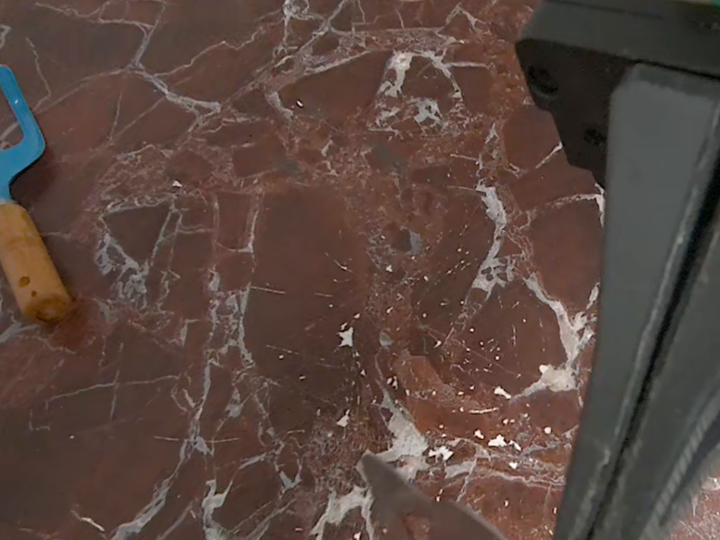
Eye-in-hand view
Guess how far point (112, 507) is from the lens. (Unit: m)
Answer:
~0.37 metres
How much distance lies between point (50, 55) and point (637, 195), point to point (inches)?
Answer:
~22 inches
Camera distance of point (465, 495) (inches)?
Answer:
~13 inches
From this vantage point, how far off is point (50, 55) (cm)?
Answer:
~58 centimetres
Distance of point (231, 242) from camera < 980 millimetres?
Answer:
yes
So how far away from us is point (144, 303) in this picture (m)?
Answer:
~0.44 metres
